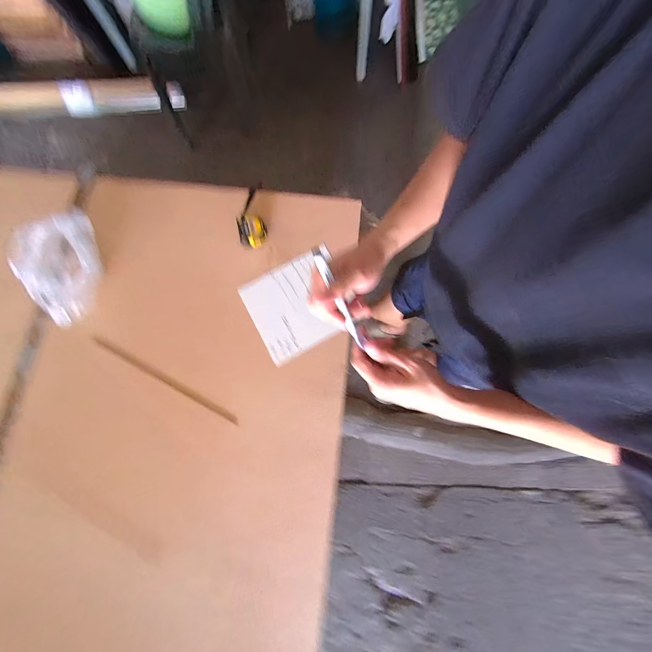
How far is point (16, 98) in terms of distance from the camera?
1.606 meters

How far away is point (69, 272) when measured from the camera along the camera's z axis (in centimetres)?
68.3

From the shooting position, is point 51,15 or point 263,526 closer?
point 263,526

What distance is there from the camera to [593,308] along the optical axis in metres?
0.235

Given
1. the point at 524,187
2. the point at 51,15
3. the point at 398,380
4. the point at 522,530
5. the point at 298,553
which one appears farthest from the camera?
the point at 51,15

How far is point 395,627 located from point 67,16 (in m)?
3.315

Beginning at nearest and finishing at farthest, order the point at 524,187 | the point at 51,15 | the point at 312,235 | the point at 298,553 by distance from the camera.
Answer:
the point at 524,187
the point at 298,553
the point at 312,235
the point at 51,15

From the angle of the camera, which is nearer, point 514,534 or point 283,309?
point 283,309

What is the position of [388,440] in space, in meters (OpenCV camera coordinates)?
(0.277, 0.509, 1.292)

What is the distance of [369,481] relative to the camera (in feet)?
4.187

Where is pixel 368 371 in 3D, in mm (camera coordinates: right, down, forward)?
(53, 57, 361)

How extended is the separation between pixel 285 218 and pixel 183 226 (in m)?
0.263

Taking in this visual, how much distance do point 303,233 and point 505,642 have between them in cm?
174.0

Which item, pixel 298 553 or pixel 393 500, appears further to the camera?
pixel 393 500

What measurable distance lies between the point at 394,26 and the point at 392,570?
100.25 inches

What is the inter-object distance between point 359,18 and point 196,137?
1.096 m

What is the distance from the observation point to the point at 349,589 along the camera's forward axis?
1.200 m

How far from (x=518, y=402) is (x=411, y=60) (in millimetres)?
2173

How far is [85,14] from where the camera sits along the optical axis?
1545 mm

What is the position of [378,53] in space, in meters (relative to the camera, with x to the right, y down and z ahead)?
(0.283, -1.457, 1.563)

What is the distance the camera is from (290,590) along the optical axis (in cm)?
59.2

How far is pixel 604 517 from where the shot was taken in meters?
1.230

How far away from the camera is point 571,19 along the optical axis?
0.188 metres
